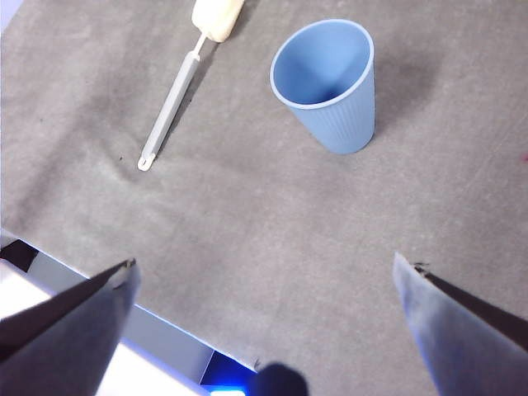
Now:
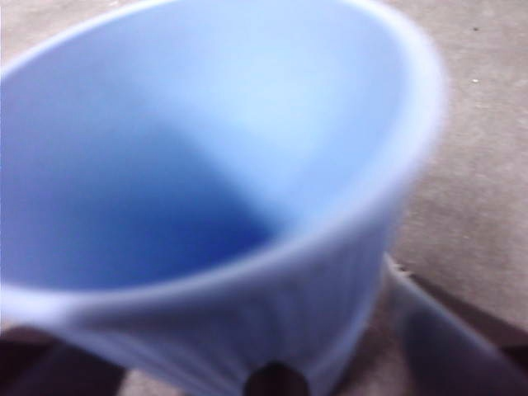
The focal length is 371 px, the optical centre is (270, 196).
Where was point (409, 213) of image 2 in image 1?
[398, 71]
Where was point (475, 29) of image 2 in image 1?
out of view
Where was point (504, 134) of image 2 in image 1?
[446, 20]
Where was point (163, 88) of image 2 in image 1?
[305, 51]
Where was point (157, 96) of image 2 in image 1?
[303, 54]
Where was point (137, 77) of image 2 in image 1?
[298, 50]
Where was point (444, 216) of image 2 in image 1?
[413, 69]
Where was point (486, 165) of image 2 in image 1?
[434, 40]
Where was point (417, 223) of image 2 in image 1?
[402, 75]
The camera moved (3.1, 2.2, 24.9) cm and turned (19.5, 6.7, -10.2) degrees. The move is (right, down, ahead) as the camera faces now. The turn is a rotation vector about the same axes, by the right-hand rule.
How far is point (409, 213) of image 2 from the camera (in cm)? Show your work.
Match in image 1: (398, 71)
Lens distortion: small
With the camera's turn undone = (398, 71) rotated by (-19.5, -6.7, 10.2) degrees = (354, 222)
Disparity in x = 354 - 409 = -55 px
Pixels from centre = 354 - 270 = 84 px
Depth = (focal length · move right - pixels from centre · move ahead) / disparity = (371 · 3.1 - 84 · 24.9) / (-55) = (1150.1 - 2091.6) / (-55) = -941.5 / (-55) = 17.1 cm
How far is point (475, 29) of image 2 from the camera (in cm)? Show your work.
Match in image 1: out of view, so can't triangulate
Depth ≈ 26.1 cm
